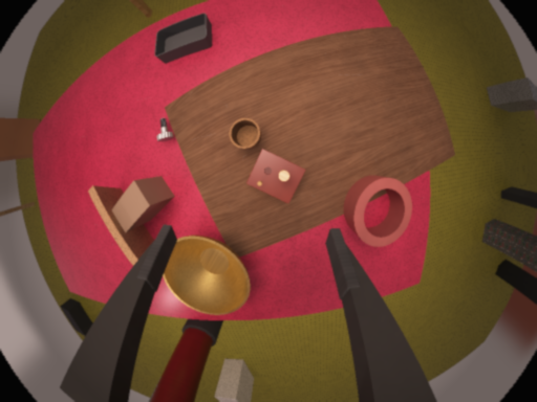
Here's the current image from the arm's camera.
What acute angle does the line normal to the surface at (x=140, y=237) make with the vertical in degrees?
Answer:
72
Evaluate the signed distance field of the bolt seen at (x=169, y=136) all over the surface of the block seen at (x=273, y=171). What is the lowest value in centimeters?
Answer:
14.8
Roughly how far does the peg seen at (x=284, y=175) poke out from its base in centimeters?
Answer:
3.4
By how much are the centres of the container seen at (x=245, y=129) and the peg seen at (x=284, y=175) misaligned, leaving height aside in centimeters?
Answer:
7.9
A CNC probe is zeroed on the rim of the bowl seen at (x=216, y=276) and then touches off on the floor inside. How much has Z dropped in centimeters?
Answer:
6.2
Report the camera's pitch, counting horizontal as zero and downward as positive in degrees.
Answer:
78
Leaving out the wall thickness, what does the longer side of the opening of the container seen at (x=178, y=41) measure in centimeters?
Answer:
10.0
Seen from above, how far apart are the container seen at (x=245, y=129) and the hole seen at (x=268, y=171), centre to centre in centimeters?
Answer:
6.2
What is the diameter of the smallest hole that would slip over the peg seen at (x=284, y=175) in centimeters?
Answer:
1.3
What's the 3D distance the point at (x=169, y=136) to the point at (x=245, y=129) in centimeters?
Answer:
12.7
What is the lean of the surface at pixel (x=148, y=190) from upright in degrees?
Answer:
0
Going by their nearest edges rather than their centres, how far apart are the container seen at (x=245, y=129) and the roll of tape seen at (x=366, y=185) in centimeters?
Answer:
16.0
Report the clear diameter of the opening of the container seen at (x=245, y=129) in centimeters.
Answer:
3.8
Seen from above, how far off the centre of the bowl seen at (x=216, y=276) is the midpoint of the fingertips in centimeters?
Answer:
16.3
